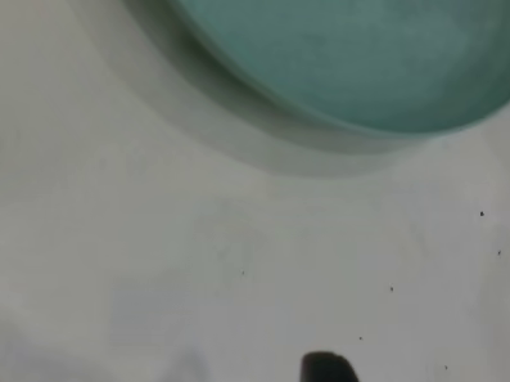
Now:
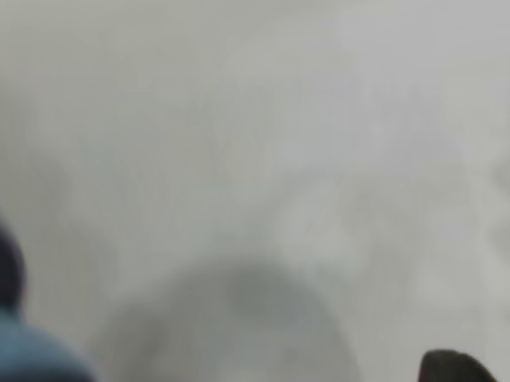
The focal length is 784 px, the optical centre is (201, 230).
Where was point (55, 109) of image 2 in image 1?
out of view
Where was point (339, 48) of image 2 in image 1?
out of view
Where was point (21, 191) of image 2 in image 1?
out of view
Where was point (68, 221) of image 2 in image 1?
out of view
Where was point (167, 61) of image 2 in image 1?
out of view
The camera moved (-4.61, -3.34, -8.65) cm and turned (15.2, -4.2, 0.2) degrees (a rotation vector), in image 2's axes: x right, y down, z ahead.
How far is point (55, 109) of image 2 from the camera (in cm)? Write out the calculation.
Same point in image 1: out of view, so can't triangulate
Depth ≈ 37.4 cm
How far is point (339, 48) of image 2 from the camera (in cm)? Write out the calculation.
Same point in image 1: out of view, so can't triangulate
Depth ≈ 39.1 cm
